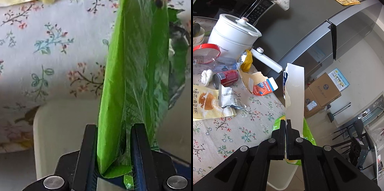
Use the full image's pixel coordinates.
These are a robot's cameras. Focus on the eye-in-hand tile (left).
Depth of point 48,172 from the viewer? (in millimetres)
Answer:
261 mm
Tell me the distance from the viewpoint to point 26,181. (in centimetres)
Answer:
53.6 cm
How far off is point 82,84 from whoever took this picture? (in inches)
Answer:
10.5 in
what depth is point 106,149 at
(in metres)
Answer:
0.096 m
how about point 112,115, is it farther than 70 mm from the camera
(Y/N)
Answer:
Y
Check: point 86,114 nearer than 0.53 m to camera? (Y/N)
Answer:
Y
